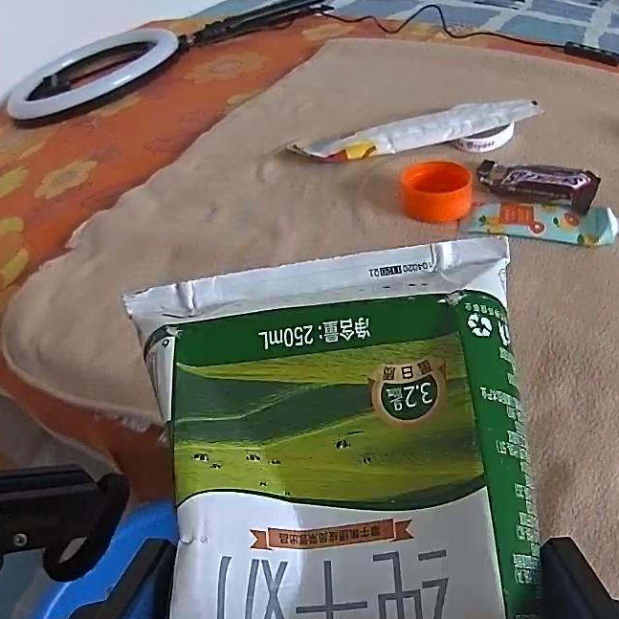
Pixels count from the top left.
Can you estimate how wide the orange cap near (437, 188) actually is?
44 millimetres

